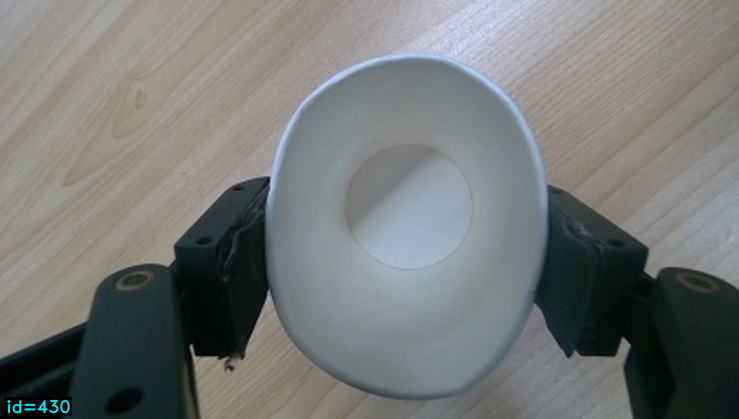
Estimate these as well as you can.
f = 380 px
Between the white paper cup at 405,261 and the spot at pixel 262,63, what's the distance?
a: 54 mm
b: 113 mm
b: 113 mm

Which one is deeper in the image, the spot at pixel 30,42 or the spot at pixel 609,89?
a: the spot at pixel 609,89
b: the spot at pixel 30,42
b: the spot at pixel 30,42

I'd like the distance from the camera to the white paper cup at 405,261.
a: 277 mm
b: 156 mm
b: 156 mm

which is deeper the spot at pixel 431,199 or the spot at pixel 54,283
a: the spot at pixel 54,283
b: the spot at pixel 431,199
a: the spot at pixel 54,283

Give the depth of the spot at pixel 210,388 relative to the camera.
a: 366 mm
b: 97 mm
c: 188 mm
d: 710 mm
c: 188 mm

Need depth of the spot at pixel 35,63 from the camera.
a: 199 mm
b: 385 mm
a: 199 mm

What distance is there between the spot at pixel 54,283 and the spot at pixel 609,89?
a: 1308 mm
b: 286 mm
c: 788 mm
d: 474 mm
b: 286 mm

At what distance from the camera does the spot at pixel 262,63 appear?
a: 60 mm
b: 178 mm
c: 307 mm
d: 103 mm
b: 178 mm

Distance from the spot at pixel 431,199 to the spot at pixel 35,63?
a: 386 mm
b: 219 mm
b: 219 mm

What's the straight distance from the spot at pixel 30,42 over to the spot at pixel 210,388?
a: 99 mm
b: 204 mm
b: 204 mm

